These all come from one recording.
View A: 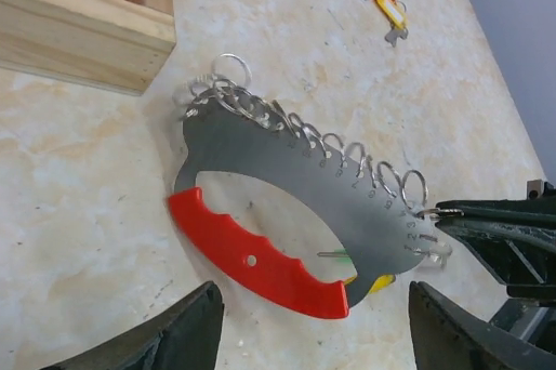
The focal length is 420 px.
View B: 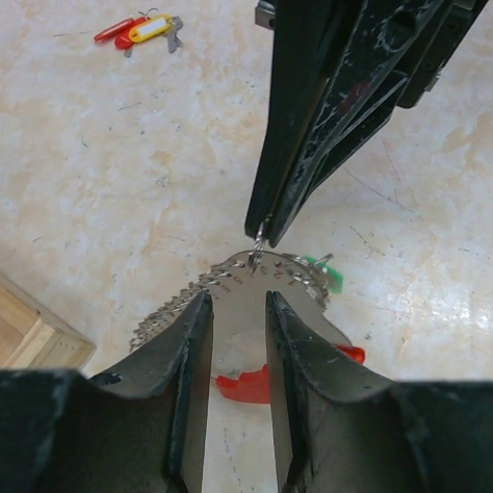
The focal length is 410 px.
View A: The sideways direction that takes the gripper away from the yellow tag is left.
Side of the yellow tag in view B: left.
